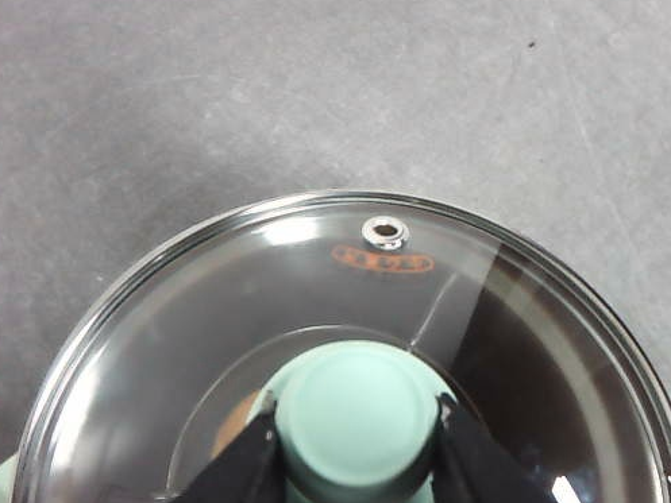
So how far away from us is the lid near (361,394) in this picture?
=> 0.109 m
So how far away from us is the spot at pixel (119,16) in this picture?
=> 0.404 m
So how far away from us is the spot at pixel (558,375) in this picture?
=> 0.161 m
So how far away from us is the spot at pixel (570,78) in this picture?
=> 0.392 m
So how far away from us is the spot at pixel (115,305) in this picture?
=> 0.163 m
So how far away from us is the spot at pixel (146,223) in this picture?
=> 0.340 m
